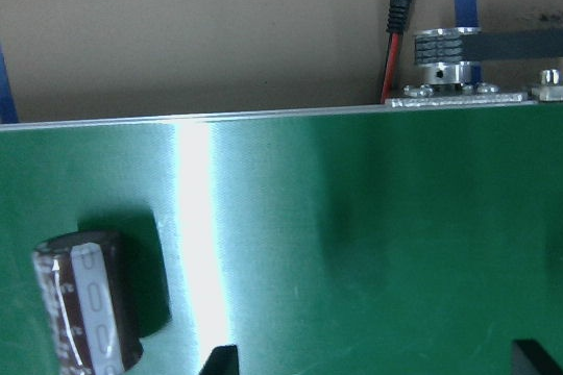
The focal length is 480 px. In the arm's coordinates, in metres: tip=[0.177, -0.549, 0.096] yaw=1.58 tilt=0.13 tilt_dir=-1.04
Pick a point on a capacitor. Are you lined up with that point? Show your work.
Capacitor: pixel (79, 271)
Spot straight below the gripper: (375, 315)
Gap right in the image ≈ -0.110 m
Gap up in the image ≈ 0.023 m
Image right, in the arm's axes = (cos(yaw), sin(yaw)) = (cos(1.58), sin(1.58)) = (-0.009, 1.000)
Image up, in the arm's axes = (-sin(yaw), cos(yaw)) = (-1.000, -0.009)
Move = gap right × image right + gap up × image up = -0.110 × (-0.009, 1.000) + 0.023 × (-1.000, -0.009) = (-0.022, -0.110) m
New position = tip + move = (0.177, -0.549) + (-0.022, -0.110) = (0.155, -0.659) m
Distance to move = √((-0.022)² + (-0.110)²) = 0.112 m
Lined up (within 0.02 m)? 0.112 ≥ 0.02, so no
